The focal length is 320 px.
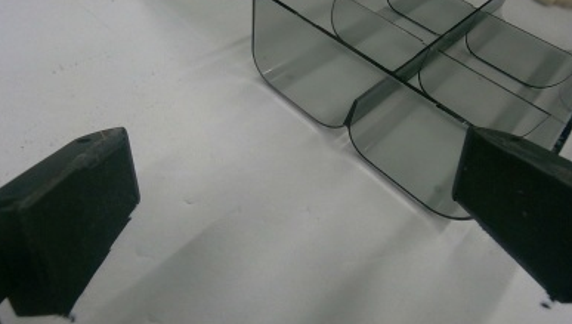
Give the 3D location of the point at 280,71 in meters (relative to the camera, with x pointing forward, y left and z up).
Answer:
(0.149, 0.003, 0.042)

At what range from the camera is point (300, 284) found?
0.110 meters

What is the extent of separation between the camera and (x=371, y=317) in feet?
0.353

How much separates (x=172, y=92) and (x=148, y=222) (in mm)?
66

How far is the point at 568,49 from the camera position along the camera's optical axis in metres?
0.219

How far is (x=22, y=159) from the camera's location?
0.398 ft

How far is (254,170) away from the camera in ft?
0.437

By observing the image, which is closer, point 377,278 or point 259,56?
point 377,278

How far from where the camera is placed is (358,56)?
0.113m

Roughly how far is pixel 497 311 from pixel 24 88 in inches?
8.39

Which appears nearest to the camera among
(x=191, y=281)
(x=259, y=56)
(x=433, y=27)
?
(x=191, y=281)

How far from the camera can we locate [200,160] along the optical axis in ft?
0.434

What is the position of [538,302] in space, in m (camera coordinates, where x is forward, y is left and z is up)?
(0.119, -0.092, -0.051)

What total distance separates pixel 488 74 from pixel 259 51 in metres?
0.140

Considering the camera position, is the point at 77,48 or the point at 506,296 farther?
the point at 77,48

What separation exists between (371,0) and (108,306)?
233 mm

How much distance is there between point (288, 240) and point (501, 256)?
8.5 centimetres

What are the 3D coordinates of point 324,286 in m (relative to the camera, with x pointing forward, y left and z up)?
(0.111, -0.013, -0.043)

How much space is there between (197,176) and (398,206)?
83 millimetres

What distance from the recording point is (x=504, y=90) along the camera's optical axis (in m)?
0.185

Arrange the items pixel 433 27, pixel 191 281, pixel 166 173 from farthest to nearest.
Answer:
pixel 433 27 → pixel 166 173 → pixel 191 281

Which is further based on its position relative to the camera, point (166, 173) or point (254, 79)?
point (254, 79)

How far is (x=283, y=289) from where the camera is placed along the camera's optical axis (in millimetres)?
108
